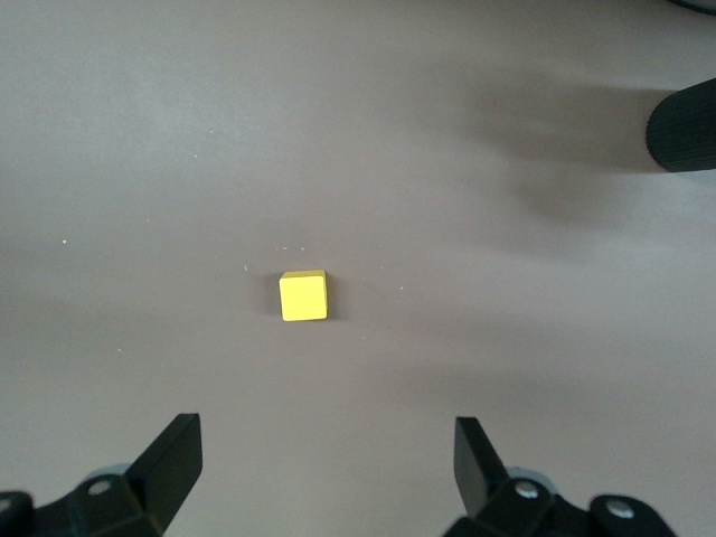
what depth is pixel (338, 367) at
Measure in inches. Format: JSON

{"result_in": 21.7}

I'm wondering how far pixel (669, 235) is from pixel (396, 450). Measure in inches. Format: JSON

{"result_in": 17.4}

Is pixel (246, 238) in excess of 40 inches from the lens? Format: JSON

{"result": false}

Can you estimate how far pixel (338, 367) is from pixel (246, 238) (inches)? Format: JSON

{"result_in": 7.8}

Pixel (680, 508) — depth (inches)? Format: JSON

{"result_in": 23.6}

